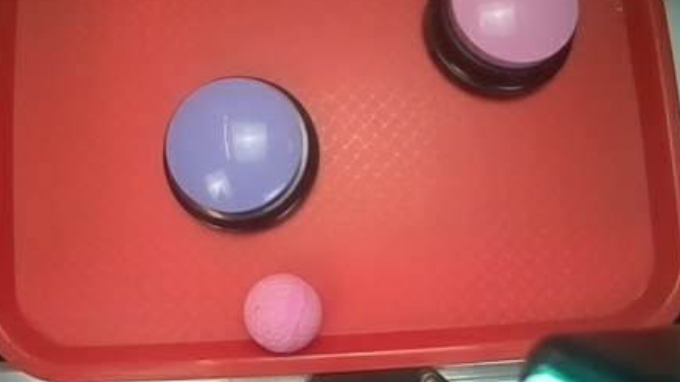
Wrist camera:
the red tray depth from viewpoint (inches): 11.5
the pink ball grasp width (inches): 1.5
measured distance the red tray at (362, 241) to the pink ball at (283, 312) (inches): 2.6
